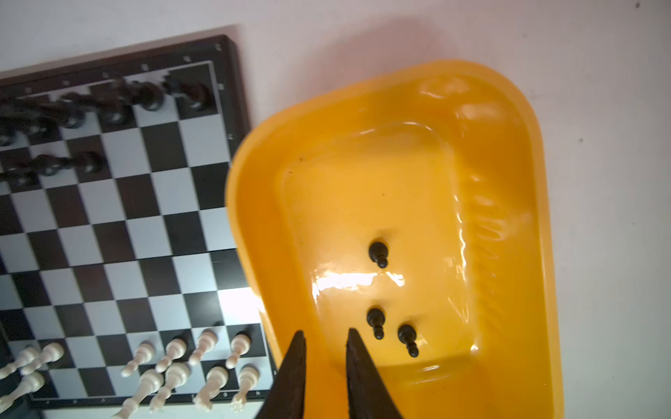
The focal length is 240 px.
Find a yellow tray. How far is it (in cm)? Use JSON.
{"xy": [406, 160], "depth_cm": 17.8}
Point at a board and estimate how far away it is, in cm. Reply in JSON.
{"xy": [122, 271], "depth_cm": 20.1}
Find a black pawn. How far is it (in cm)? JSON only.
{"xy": [376, 316], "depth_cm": 19.8}
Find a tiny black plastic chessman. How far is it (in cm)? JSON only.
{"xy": [378, 252], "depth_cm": 18.4}
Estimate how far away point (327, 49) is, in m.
0.170
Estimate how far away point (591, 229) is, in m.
0.179
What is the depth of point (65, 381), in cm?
23.1
